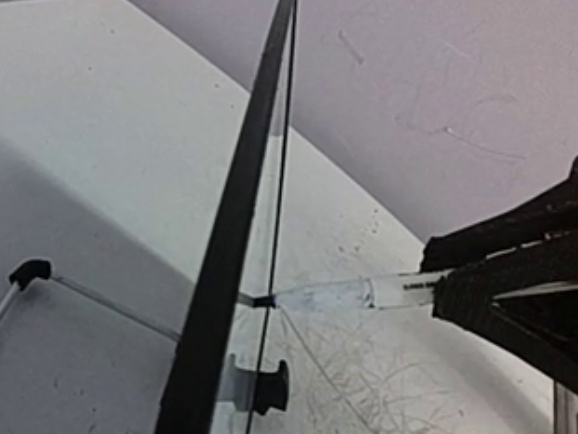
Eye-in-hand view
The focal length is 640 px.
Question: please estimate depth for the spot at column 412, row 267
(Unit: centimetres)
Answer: Roughly 65.9cm.

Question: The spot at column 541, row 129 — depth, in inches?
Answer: The camera is 26.7in from the spot at column 541, row 129.

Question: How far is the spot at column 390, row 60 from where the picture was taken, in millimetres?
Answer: Roughly 716mm.

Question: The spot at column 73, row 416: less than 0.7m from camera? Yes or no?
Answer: Yes.

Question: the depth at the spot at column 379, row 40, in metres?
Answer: Maybe 0.713m.

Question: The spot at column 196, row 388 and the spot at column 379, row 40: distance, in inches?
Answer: approx 27.1in

